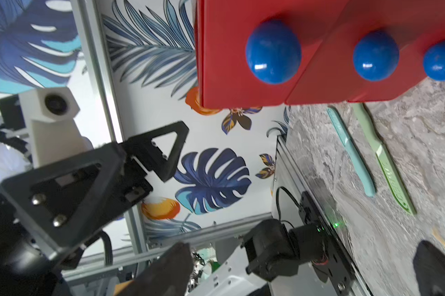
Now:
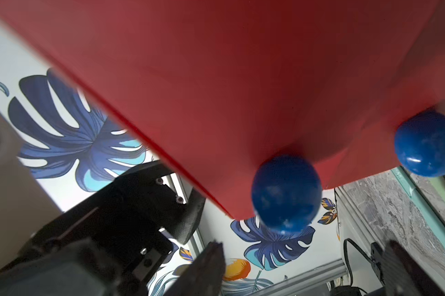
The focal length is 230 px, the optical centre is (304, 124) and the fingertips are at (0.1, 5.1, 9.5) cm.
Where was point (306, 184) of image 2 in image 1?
[292, 47]
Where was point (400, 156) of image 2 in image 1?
[357, 65]
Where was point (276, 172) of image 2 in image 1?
[269, 32]
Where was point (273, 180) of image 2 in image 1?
[268, 36]
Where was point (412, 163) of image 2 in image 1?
[366, 69]
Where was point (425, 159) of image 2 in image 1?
[374, 64]
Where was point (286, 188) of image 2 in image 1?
[277, 44]
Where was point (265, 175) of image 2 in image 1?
[261, 31]
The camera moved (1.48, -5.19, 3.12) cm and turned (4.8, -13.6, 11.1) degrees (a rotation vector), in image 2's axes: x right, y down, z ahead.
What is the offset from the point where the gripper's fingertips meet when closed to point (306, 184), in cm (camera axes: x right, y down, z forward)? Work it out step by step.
Same point in image 1: (292, 47)
Lens distortion: small, but non-square pixels can throw off triangulation
Depth: about 9.0 cm
Right of the camera: about 0.1 cm
Down from the camera: about 2.2 cm
From the fingertips = (right, down, depth) - fingertips = (0.1, 2.2, 9.0) - (0.1, 5.1, 9.5) = (0.0, -2.9, -0.5) cm
Between the fingers? no
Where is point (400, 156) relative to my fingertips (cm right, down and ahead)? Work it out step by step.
Same point in image 1: (357, 65)
Lens distortion: small
Without the rotation = (357, 65) rotated by (-4.8, 13.6, -11.1) degrees = (405, 66)
Disparity in y = 66 - 156 = -90 px
Pixels from centre = 66 - 124 = -58 px
Depth = (focal length * move down - pixels from centre * move ahead) / disparity = (230 * (-5.19) - (-58) * 3.12) / (-90) = (-1193.7 - (-180.96)) / (-90) = -1012.74 / (-90) = 11.3 cm
Right of the camera = (x - centre x) * depth / focal length = (400 - 304) * 11.3 / 230 = 4.7 cm
Down from the camera = (y - centre y) * depth / focal length = (156 - 124) * 11.3 / 230 = 1.6 cm
From the fingertips = (right, down, depth) - fingertips = (4.7, 1.6, 11.3) - (0.1, 5.1, 9.5) = (4.6, -3.5, 1.8) cm
Between the fingers? no
